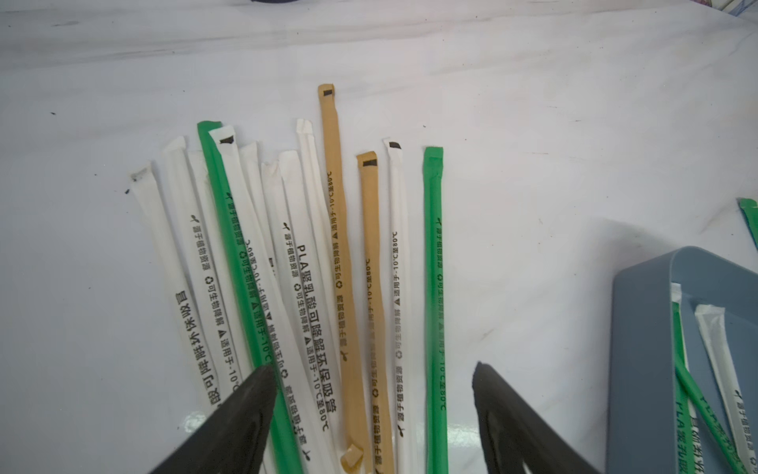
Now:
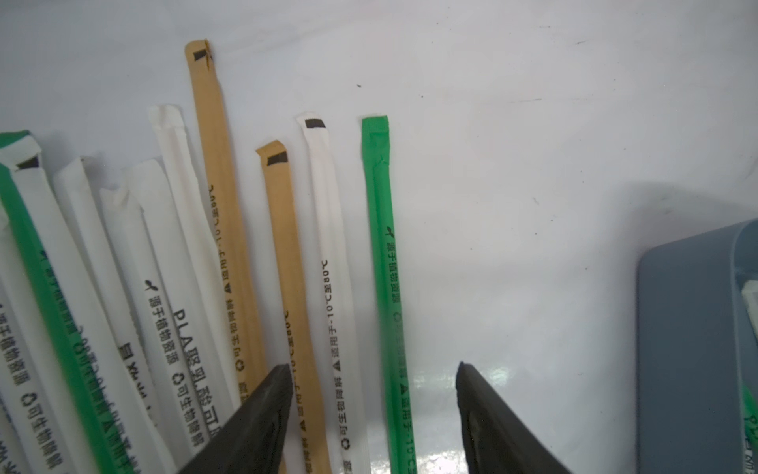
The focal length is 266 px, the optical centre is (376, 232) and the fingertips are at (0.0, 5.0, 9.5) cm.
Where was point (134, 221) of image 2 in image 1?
[278, 186]
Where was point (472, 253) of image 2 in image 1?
[493, 249]
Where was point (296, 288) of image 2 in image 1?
[375, 245]
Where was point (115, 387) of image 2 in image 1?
[265, 281]
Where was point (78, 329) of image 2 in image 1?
[246, 242]
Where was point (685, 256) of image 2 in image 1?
[643, 271]
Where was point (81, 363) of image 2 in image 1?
[243, 264]
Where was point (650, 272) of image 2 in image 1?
[621, 286]
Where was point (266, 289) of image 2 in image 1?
[354, 243]
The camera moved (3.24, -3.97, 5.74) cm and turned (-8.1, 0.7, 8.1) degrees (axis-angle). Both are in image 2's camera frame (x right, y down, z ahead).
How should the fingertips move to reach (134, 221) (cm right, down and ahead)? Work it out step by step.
Match in image 1: (278, 186)
Lens distortion: small
Corrected for the turn = (278, 186) rotated by (8.1, -0.7, -8.1) degrees = (263, 161)
Parallax in x = 263 − 134 = 129 px
Pixels from centre = 263 − 376 = -113 px
Depth = (focal length × move right − pixels from centre × move ahead) ÷ parallax = (266 × 3.24 − (-113) × 5.74) ÷ 129 = (861.84 − (-648.62)) ÷ 129 = 1510.46 ÷ 129 = 11.7 cm
Right of the camera = (x − centre x) × depth ÷ focal length = (134 − 376) × 11.7 ÷ 266 = -10.6 cm
Down from the camera = (y − centre y) × depth ÷ focal length = (221 − 232) × 11.7 ÷ 266 = -0.5 cm
From the fingertips = (right, down, depth) − fingertips = (-10.6, -0.5, 11.7) − (0.0, 5.0, 9.5) = (-10.6, -5.5, 2.2) cm
If I closed now, would that point be between the fingertips? no
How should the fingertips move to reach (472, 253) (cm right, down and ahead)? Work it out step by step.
Match in image 1: (493, 249)
Lens distortion: small
Corrected for the turn = (493, 249) rotated by (8.1, -0.7, -8.1) degrees = (488, 195)
Parallax in y = 195 − 253 = -58 px
Pixels from centre = 195 − 232 = -37 px
Depth = (focal length × move down − pixels from centre × move ahead) ÷ parallax = (266 × (-3.97) − (-37) × 5.74) ÷ (-58) = (-1056.02 − (-212.38)) ÷ (-58) = -843.64 ÷ (-58) = 14.5 cm
Right of the camera = (x − centre x) × depth ÷ focal length = (472 − 376) × 14.5 ÷ 266 = 5.2 cm
Down from the camera = (y − centre y) × depth ÷ focal length = (253 − 232) × 14.5 ÷ 266 = 1.1 cm
From the fingertips = (right, down, depth) − fingertips = (5.2, 1.1, 14.5) − (0.0, 5.0, 9.5) = (5.2, -3.9, 5.0) cm
If I closed now, would that point be between the fingertips? no
